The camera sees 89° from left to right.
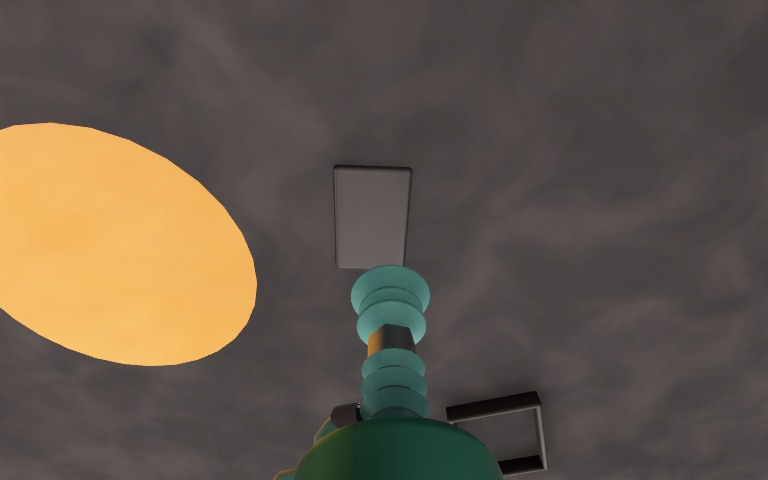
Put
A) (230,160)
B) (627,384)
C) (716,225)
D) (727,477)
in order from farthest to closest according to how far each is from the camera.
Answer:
(727,477)
(627,384)
(716,225)
(230,160)

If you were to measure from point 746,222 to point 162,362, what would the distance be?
12.58 inches

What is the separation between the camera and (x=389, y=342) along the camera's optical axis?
99 mm

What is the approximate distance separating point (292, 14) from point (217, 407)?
0.775ft

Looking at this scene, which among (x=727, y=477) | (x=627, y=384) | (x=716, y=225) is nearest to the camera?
(x=716, y=225)

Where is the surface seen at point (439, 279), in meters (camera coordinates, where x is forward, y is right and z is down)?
(0.203, 0.029, 0.021)

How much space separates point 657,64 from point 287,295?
19.3 centimetres

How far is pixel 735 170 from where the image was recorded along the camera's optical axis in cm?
17.4

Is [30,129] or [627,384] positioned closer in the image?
[30,129]

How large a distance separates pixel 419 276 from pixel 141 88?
0.429 ft

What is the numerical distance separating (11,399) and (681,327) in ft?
1.352

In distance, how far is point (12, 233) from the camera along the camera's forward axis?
0.605ft

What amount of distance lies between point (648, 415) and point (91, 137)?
0.358 meters

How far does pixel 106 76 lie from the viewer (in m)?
0.150

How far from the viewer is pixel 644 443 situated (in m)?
0.285

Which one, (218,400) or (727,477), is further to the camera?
(727,477)

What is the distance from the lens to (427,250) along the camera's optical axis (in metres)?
0.194

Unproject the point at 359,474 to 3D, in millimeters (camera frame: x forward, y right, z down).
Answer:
(59, -4, 36)

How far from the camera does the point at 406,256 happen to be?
0.642 ft

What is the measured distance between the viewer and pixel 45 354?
229 millimetres

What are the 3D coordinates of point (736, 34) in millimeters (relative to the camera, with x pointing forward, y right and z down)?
(145, 131, -76)

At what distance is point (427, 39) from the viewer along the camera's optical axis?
0.474ft
